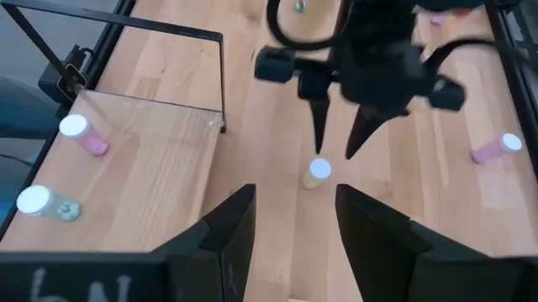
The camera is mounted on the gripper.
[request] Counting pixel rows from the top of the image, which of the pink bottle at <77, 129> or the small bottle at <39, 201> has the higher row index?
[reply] The small bottle.
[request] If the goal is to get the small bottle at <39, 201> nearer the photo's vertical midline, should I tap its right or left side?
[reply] Left.
